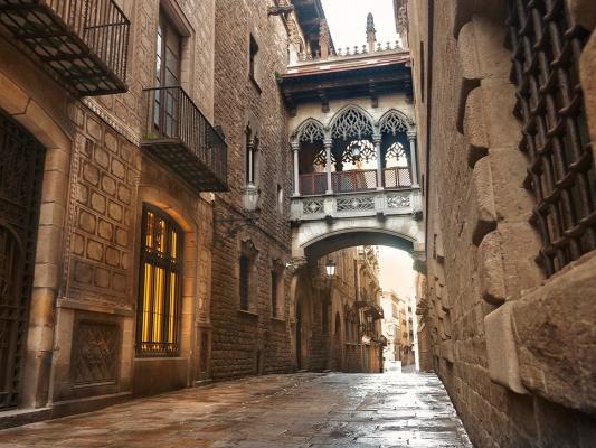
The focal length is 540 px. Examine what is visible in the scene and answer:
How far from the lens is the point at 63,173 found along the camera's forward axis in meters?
6.65

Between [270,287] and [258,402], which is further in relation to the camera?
[270,287]

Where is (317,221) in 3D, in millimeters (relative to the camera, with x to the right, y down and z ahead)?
(662, -97, 18859)

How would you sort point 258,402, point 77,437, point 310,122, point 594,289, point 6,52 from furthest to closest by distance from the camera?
point 310,122 → point 258,402 → point 6,52 → point 77,437 → point 594,289

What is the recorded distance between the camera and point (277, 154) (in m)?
18.1

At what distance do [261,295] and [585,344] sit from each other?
14.3 m

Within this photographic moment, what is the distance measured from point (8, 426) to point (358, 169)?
603 inches

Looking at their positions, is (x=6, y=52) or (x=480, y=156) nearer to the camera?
(x=480, y=156)

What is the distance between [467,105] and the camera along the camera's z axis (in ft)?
8.34

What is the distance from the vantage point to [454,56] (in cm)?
310

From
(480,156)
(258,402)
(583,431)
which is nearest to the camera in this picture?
(583,431)

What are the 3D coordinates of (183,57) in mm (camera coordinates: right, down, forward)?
(-2315, -3370, 11002)

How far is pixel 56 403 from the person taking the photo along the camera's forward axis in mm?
6097

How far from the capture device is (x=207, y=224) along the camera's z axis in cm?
1141

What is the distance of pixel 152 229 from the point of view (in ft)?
31.1

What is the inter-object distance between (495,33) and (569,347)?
63.9 inches

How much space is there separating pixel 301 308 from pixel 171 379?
1138 centimetres

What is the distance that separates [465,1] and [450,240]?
301 centimetres

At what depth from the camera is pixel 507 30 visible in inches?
96.8

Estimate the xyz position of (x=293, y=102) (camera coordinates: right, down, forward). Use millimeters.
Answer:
(-162, -4406, 19688)

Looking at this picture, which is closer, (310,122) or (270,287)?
(270,287)

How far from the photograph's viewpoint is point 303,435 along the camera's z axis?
15.0ft

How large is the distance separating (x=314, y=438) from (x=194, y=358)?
618 cm
